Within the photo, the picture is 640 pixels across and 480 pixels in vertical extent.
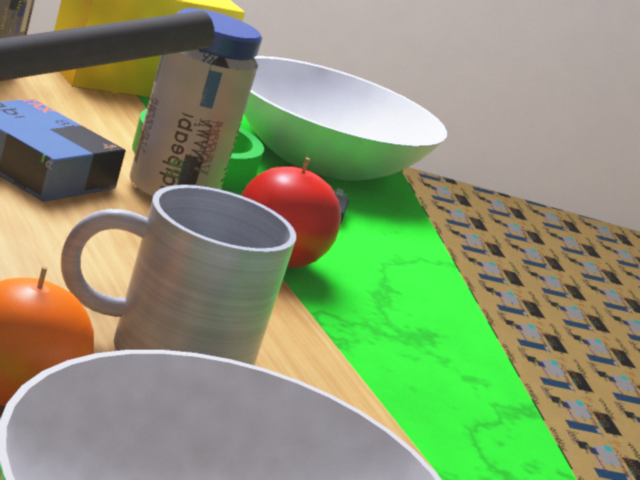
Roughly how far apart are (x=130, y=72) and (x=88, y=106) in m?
0.06

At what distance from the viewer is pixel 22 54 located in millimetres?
682

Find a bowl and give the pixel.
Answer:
(340, 112)

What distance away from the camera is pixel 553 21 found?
161.66 inches

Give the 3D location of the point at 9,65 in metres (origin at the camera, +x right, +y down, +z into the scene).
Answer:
(-0.158, -0.089, 0.678)

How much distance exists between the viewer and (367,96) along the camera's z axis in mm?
1136

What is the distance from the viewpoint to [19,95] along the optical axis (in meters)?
0.99

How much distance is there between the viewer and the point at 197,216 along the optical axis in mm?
698

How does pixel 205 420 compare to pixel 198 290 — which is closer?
pixel 205 420

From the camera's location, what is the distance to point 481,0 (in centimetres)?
406.9

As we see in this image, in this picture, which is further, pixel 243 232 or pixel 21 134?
pixel 21 134

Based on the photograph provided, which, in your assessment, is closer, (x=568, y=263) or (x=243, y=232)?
(x=243, y=232)

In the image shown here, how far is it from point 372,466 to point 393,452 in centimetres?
1.2

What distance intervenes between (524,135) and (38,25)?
1547mm

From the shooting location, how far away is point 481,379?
0.78 metres

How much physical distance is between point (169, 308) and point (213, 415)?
0.08m

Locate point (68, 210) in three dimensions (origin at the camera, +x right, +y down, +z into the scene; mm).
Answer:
(-155, -18, 821)

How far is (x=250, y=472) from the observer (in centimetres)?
58.1

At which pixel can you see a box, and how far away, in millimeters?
[54,153], 820 millimeters
